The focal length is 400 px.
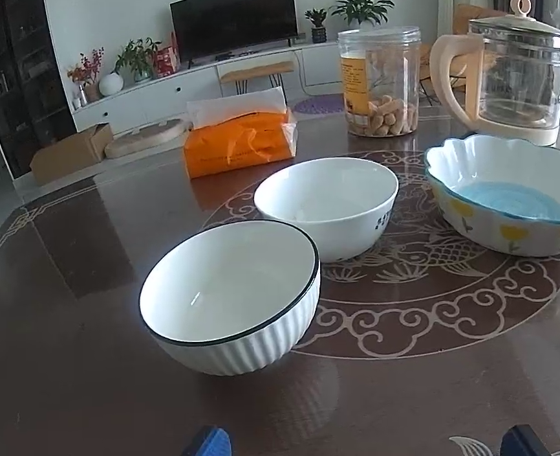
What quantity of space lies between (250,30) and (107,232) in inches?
105.52

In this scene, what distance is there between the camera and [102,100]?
275.4cm

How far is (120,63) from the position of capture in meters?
2.738

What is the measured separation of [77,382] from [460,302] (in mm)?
299

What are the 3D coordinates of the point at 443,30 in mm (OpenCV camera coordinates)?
(1062, -1507, 2482)

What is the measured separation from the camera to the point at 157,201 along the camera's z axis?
0.505 meters

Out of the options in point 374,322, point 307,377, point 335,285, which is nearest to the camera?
point 307,377

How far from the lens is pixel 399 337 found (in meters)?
0.243

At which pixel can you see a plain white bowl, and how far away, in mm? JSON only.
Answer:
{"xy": [327, 205], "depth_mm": 351}

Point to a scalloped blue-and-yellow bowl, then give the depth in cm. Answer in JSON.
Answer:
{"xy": [518, 195], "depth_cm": 35.0}

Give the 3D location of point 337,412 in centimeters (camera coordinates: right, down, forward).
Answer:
(3.0, 10.3, 20.6)

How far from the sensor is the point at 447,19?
2.423 metres

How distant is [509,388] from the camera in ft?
0.622

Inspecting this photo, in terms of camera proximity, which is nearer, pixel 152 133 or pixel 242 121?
pixel 242 121

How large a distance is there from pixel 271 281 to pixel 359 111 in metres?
0.356

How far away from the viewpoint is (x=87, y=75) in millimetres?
2754

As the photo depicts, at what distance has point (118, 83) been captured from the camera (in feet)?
9.084

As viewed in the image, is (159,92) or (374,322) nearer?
(374,322)

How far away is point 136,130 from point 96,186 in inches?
96.87

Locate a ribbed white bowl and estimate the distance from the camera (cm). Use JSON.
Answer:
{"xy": [232, 304], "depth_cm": 26.1}
